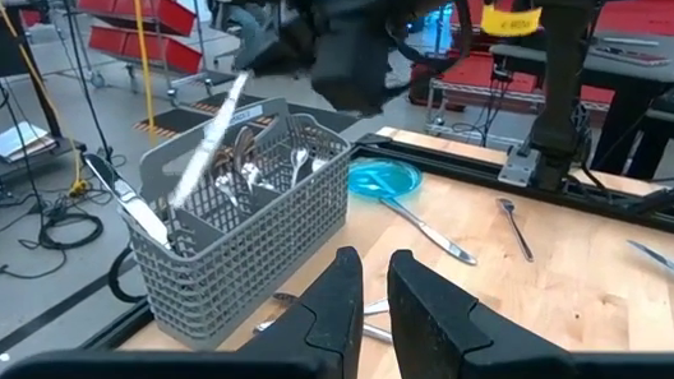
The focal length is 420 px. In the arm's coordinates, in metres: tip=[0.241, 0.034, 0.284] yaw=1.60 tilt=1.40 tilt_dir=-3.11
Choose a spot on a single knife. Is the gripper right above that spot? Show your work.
Single knife: at (207, 152)
Where the gripper would land: below the image
Gap right in the image ≈ -0.157 m
Gap up in the image ≈ 0.332 m
Image right, in the arm's axes = (cos(yaw), sin(yaw)) = (cos(1.60), sin(1.60)) = (-0.029, 1.000)
Image up, in the arm's axes = (-sin(yaw), cos(yaw)) = (-1.000, -0.029)
Move = gap right × image right + gap up × image up = -0.157 × (-0.029, 1.000) + 0.332 × (-1.000, -0.029) = (-0.327, -0.167) m
New position = tip + move = (0.241, 0.034) + (-0.327, -0.167) = (-0.086, -0.133) m
Length of the move = √((-0.327)² + (-0.167)²) = 0.367 m
Lined up (within 0.02 m)? 0.367 ≥ 0.02, so no
